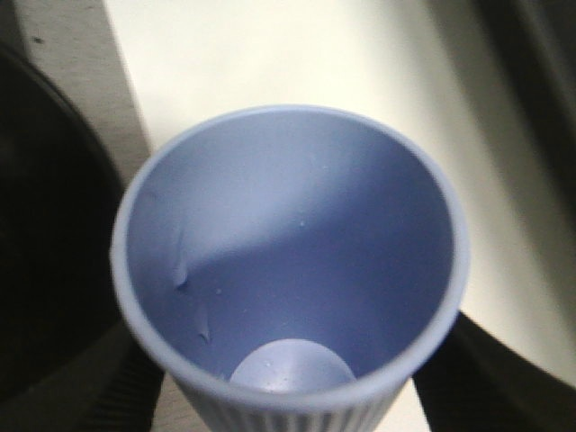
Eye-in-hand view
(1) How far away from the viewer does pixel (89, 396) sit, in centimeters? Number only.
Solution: 7.3
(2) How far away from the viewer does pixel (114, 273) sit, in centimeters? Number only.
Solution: 9.7
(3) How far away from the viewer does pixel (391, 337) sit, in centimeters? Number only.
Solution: 14.9
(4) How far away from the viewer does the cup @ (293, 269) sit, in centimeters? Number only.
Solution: 17.8
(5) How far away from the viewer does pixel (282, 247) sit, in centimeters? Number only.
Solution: 17.1
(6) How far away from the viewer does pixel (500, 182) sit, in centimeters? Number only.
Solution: 30.6
